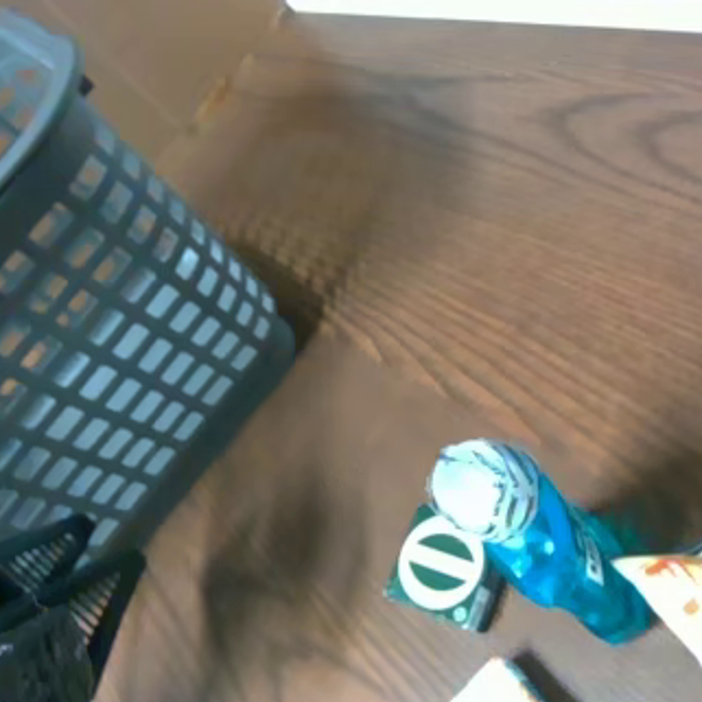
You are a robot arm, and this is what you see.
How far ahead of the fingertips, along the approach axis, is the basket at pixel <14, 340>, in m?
0.344 meters.
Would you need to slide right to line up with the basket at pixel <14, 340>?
No.
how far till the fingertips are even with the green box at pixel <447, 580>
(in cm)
26.6 centimeters.
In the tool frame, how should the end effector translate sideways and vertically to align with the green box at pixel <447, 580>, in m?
0.009 meters right; 0.207 meters down.
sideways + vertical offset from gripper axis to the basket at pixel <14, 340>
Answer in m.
0.264 meters left; 0.084 meters down.
